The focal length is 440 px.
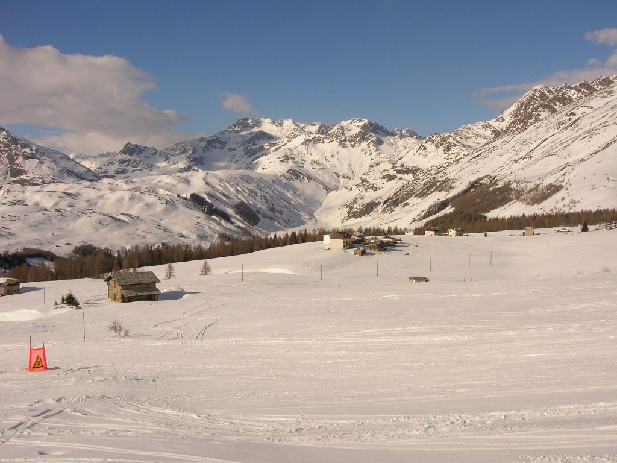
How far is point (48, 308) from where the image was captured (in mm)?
51750

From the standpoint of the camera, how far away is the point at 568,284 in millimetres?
41438

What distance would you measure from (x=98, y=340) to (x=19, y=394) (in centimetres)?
1598

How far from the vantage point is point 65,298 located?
52.9m

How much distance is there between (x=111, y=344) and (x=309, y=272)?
5112 centimetres

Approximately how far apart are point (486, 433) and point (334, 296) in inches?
1474

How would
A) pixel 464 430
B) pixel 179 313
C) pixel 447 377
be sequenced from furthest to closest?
pixel 179 313
pixel 447 377
pixel 464 430

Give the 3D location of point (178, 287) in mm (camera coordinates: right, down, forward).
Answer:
(-18141, 7834, 61062)

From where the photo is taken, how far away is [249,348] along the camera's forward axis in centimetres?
2414

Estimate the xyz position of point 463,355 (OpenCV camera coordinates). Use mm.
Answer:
(6737, 5424, 19141)

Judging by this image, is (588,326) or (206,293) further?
(206,293)

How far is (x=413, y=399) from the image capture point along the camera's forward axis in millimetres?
13383

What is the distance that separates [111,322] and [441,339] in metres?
30.0

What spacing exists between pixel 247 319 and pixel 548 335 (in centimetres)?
2282

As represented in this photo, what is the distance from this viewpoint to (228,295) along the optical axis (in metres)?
53.2

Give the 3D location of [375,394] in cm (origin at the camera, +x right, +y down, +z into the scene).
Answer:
(218, 528, 1422)

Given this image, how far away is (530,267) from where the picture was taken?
70.8 meters

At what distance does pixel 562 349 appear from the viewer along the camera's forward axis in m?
18.8

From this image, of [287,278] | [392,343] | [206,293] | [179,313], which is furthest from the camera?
[287,278]

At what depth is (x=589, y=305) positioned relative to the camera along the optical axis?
30156mm

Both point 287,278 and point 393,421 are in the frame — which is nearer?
point 393,421

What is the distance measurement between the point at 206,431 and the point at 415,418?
5.32m

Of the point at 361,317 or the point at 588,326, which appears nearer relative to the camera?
the point at 588,326
